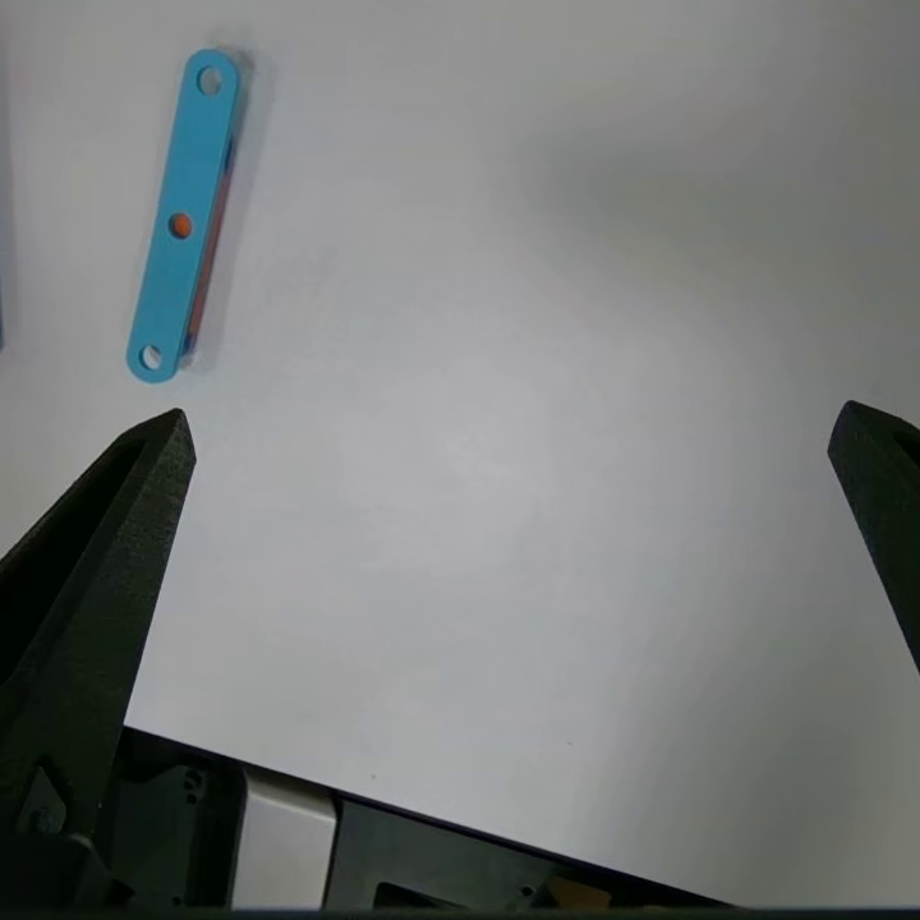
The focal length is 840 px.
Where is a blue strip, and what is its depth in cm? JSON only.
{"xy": [206, 110], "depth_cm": 28.7}
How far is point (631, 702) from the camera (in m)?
0.326
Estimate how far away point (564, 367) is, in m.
0.298
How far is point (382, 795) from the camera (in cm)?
36.0
